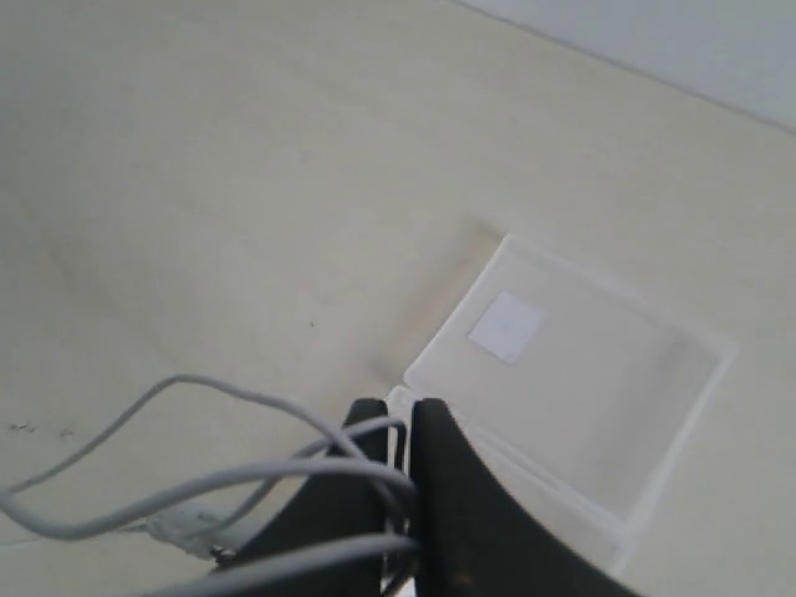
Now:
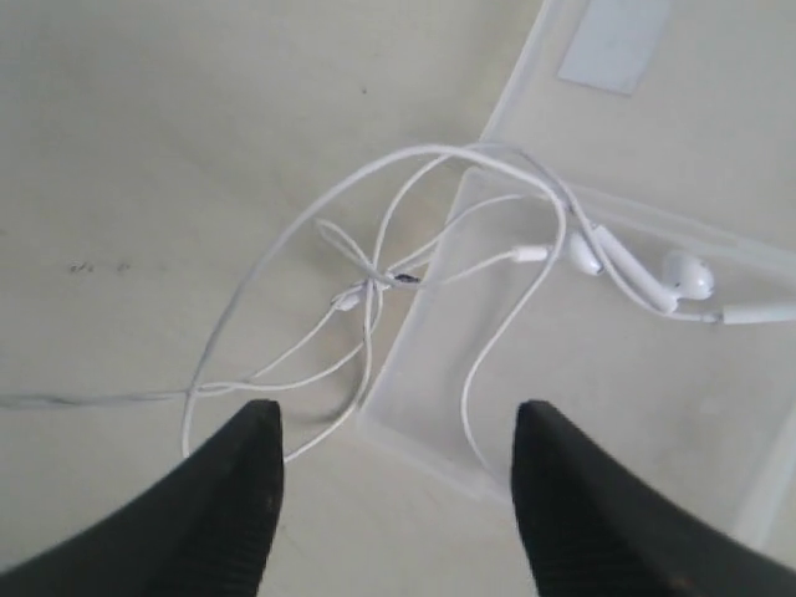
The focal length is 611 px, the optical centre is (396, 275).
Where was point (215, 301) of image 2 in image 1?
[155, 476]
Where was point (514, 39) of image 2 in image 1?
[436, 308]
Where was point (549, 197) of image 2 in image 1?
hidden
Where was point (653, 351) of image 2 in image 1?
hidden
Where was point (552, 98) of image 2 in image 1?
[460, 356]
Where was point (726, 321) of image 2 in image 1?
hidden
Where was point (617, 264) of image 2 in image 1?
hidden
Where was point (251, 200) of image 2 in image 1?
[208, 391]
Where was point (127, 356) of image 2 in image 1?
[52, 519]
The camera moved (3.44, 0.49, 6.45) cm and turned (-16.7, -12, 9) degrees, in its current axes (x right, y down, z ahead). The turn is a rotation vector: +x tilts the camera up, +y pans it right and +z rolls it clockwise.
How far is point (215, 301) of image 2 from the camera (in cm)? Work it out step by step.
Same point in image 1: (155, 476)
Lens distortion: small
With the camera's turn undone = (155, 476) rotated by (16.7, 12, -9) degrees = (320, 308)
Parallax in x = 320 - 215 = 105 px
Pixels from centre = 320 - 396 = -76 px
Depth = (focal length × move right - pixels from centre × move ahead) / parallax = (611 × 3.44 - (-76) × 6.45) / 105 = (2101.84 - (-490.2)) / 105 = 2592.04 / 105 = 24.7 cm
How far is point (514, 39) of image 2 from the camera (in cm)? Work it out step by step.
Same point in image 1: (436, 308)
Lens distortion: small
With the camera's turn undone = (436, 308) rotated by (16.7, 12, -9) degrees = (562, 107)
Parallax in y = 107 - 39 = 68 px
Pixels from centre = 107 - 275 = -168 px
Depth = (focal length × move down - pixels from centre × move ahead) / parallax = (611 × 0.49 - (-168) × 6.45) / 68 = (299.39 - (-1083.6)) / 68 = 1382.99 / 68 = 20.3 cm
